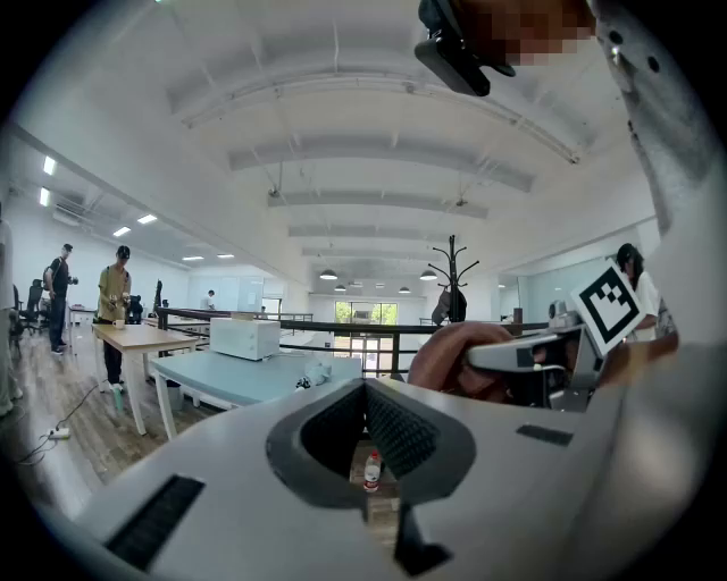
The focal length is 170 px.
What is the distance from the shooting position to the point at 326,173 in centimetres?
312.4

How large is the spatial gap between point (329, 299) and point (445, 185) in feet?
16.112

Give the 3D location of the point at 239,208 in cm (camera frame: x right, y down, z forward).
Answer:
(-267.6, -183.6, 303.0)

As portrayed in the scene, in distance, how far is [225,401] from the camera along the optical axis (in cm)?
52.3

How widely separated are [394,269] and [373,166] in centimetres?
373.9

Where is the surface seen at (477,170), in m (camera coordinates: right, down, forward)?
(2.265, -2.405, 2.577)

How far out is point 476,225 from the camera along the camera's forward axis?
4.309m

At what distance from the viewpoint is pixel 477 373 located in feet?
0.554

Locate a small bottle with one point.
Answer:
[373, 470]

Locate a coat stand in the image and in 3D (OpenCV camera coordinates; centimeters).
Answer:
[452,280], at (74.0, -9.6, 131.2)

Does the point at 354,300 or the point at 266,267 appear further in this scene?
the point at 354,300

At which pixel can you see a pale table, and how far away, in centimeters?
(222, 377), 65.7 centimeters

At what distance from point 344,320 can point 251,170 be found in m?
4.973

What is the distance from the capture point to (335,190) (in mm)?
3678

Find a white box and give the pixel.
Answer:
(244,338)

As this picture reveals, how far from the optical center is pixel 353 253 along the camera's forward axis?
600.4 centimetres

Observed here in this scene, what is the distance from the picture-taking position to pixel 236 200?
291.0 centimetres

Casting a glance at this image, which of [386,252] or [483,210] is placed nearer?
[483,210]

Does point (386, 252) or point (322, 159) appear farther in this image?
point (386, 252)

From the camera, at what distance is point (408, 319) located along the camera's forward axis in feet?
19.234

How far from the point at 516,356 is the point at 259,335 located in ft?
4.120
